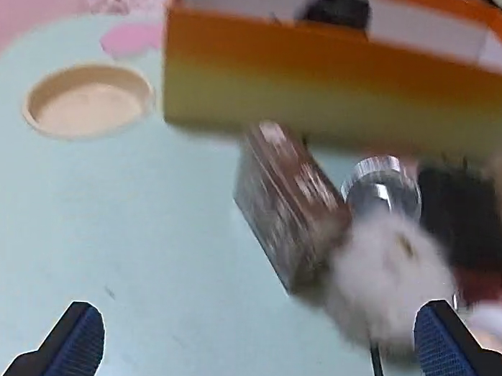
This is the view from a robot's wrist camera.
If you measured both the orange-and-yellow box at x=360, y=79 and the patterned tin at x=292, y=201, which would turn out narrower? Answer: patterned tin
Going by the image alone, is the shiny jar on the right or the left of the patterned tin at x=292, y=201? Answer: right
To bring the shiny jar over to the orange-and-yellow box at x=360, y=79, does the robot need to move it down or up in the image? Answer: up
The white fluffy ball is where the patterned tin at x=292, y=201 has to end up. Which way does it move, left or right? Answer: right
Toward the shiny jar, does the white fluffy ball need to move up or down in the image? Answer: up
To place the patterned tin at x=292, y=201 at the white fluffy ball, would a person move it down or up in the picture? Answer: down
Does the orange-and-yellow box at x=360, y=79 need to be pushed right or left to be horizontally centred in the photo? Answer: left
